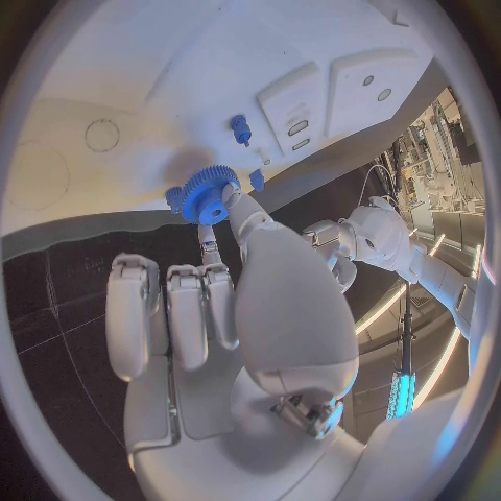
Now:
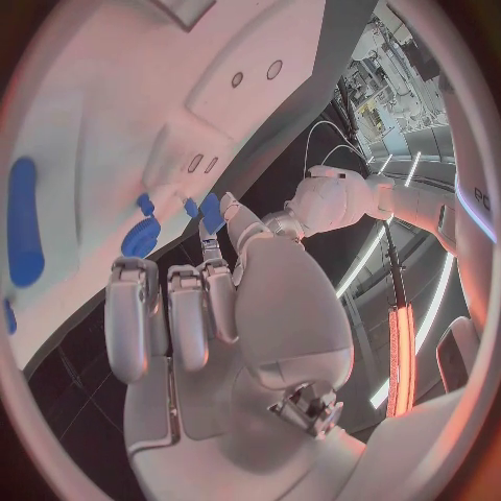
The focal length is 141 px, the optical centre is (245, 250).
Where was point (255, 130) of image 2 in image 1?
[336, 141]
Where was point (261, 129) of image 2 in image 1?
[338, 144]
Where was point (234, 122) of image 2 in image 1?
[338, 117]
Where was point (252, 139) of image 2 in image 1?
[328, 148]
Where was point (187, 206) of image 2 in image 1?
[254, 176]
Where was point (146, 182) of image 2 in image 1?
[261, 101]
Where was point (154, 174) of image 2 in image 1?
[273, 101]
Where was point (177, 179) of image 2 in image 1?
[276, 131]
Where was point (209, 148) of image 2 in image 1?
[311, 125]
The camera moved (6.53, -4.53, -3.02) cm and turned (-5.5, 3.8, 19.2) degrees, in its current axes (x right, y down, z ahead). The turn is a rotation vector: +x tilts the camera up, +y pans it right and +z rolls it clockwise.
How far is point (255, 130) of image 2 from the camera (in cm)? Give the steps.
Same point in image 1: (336, 141)
Lens distortion: too large to triangulate
Estimated depth ≈ 20.2 cm
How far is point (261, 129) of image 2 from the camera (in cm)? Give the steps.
Same point in image 1: (338, 144)
Lens distortion: too large to triangulate
Estimated depth ≈ 21.8 cm
